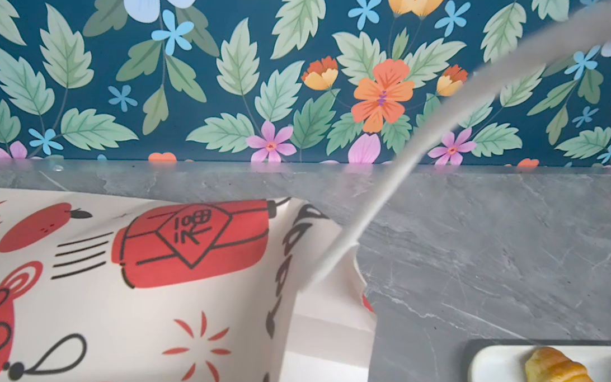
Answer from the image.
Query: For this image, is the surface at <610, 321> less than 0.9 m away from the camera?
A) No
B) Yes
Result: B
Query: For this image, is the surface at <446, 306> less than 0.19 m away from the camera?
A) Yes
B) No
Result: B
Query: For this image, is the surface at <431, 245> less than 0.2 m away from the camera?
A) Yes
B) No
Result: B
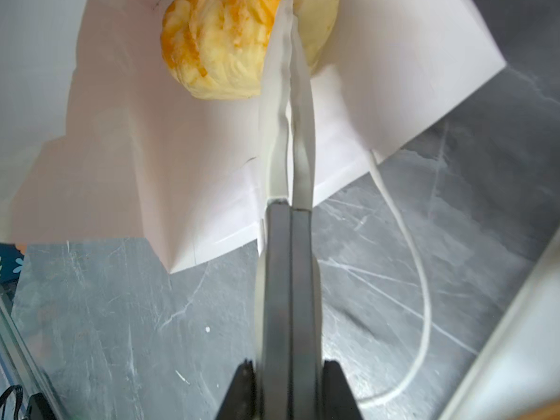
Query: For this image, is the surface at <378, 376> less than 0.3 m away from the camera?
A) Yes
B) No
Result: A
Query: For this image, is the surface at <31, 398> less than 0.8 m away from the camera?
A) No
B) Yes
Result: B
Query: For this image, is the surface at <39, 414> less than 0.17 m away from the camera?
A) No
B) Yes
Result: A
